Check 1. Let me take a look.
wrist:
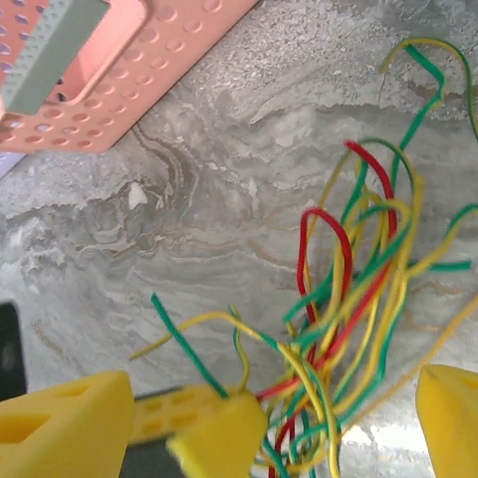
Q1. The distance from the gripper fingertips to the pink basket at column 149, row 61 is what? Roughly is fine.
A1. approx. 18 cm

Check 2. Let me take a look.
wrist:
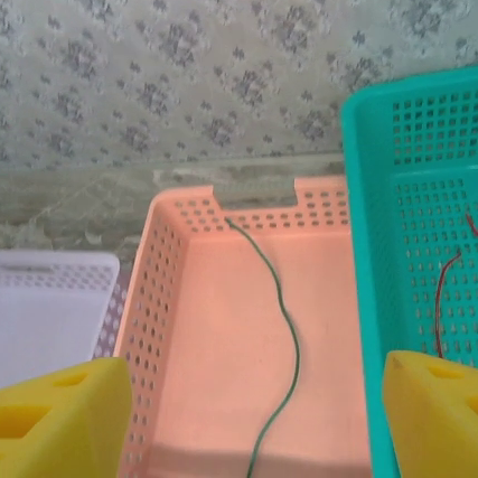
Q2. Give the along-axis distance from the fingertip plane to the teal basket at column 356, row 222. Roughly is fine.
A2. approx. 24 cm

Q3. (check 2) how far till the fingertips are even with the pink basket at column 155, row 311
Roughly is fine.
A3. approx. 27 cm

